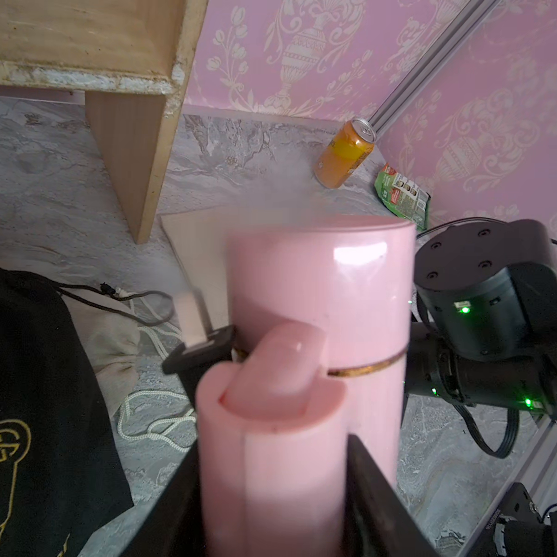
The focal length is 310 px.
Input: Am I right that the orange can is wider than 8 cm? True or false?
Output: false
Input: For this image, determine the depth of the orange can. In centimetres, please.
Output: 52.5
